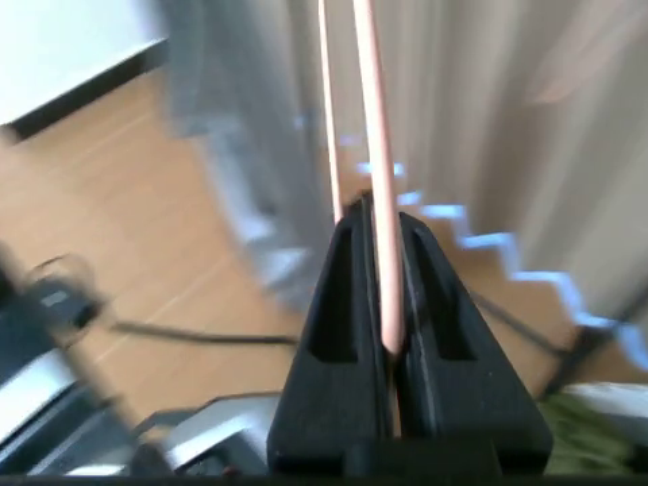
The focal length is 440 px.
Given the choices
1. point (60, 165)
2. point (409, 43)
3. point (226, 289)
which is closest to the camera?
point (409, 43)

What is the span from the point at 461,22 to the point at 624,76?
11.85 inches

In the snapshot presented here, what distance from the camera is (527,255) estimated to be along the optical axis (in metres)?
1.19

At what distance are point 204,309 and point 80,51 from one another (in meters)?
1.36

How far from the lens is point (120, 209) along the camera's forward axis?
1511 millimetres

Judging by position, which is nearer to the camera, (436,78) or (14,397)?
(14,397)

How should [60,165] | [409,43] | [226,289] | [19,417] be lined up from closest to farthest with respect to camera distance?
[19,417] < [409,43] < [226,289] < [60,165]

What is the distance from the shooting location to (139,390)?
3.850 feet

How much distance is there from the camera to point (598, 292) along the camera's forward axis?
3.579 feet

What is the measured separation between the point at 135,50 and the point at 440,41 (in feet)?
5.38

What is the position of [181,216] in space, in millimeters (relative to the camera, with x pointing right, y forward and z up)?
(-457, 1455, 85)

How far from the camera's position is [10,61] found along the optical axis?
5.770ft

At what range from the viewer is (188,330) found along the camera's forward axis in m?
1.24

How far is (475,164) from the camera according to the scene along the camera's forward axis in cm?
108.5

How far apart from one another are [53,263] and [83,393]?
1.18 m

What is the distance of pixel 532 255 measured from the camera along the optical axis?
118.2 centimetres

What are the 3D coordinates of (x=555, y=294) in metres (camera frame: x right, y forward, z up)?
(0.622, 1.142, -0.140)

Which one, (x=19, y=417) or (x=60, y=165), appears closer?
(x=19, y=417)

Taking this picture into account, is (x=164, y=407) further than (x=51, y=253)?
No

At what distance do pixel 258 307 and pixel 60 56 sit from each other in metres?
1.44

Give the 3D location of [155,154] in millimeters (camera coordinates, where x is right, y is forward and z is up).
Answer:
(-601, 1621, 318)

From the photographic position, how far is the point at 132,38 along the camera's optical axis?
6.514ft

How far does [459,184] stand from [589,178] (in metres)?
0.35
